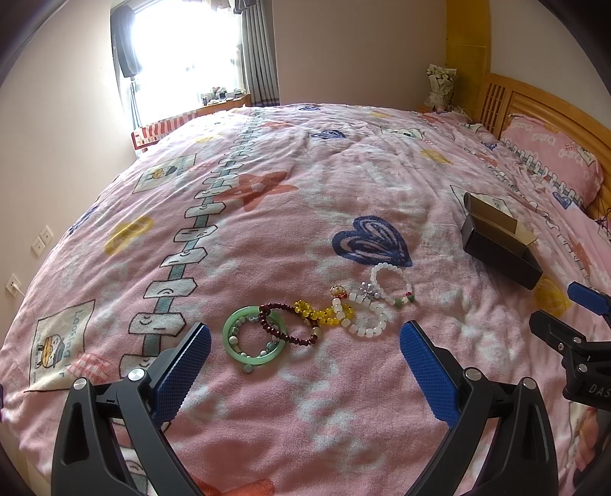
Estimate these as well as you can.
Locate a pink bed cover with one point.
(267, 237)

Determine whether the surface at (448, 176) is positioned farther from the camera than the surface at (382, 355).
yes

Let me know the depth of the surface at (245, 113). Answer in meters. Leave out the unit.
1.056

